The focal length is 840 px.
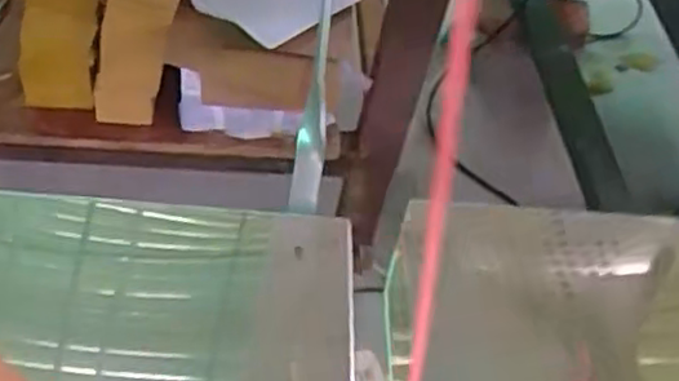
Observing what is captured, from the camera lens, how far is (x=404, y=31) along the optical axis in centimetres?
96.0

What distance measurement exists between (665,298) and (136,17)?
0.66 metres

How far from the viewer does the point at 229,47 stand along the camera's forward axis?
93.2cm

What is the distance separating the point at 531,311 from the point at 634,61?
94.6 centimetres

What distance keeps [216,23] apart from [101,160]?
0.24 metres

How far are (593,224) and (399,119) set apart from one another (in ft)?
0.87

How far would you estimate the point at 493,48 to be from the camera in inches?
62.65

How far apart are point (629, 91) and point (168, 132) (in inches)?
40.41

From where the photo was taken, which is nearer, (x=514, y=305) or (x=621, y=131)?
(x=514, y=305)

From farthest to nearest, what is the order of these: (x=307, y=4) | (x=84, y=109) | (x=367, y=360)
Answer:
(x=367, y=360)
(x=84, y=109)
(x=307, y=4)

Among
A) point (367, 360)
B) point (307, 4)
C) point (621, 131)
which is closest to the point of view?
point (307, 4)

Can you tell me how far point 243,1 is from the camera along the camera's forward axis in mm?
950

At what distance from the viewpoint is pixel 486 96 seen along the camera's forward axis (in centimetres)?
164.3

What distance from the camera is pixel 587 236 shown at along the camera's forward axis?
3.159 feet

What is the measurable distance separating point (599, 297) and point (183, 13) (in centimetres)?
56.7

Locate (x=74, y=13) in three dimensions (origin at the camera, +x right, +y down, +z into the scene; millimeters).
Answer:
(-321, -214, 978)

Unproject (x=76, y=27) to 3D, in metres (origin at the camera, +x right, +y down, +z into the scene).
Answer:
(-0.320, -0.198, 0.984)

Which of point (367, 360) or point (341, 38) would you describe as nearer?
point (341, 38)

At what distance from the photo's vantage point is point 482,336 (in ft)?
3.42

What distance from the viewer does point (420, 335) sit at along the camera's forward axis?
383mm

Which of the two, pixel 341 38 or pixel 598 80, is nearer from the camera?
pixel 341 38

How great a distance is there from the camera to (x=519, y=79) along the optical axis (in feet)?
5.24

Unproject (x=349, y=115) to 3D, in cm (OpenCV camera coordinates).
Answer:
(1.1, -9.7, 108.7)
